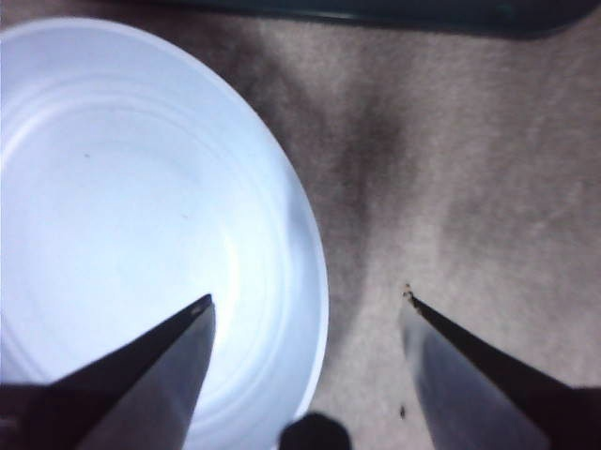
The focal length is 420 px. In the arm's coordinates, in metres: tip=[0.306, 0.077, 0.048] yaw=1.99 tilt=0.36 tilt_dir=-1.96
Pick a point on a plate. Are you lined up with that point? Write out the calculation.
Plate: pixel (153, 196)
Where the gripper would land: (318, 293)
Error right in the picture ≈ -0.078 m
Error up in the picture ≈ 0.031 m
Picture right, in the arm's axes = (cos(yaw), sin(yaw)) = (cos(1.99), sin(1.99)) = (-0.407, 0.913)
Picture up, in the arm's axes = (-sin(yaw), cos(yaw)) = (-0.913, -0.407)
Move = error right × picture right + error up × picture up = -0.078 × (-0.407, 0.913) + 0.031 × (-0.913, -0.407) = (0.003, -0.084) m
Goal = tip + move = (0.306, 0.077) + (0.003, -0.084) = (0.309, -0.007) m
Length of the move = √(0.003² + (-0.084)²) = 0.084 m
Lined up (within 0.02 m)? 0.084 ≥ 0.02, so no
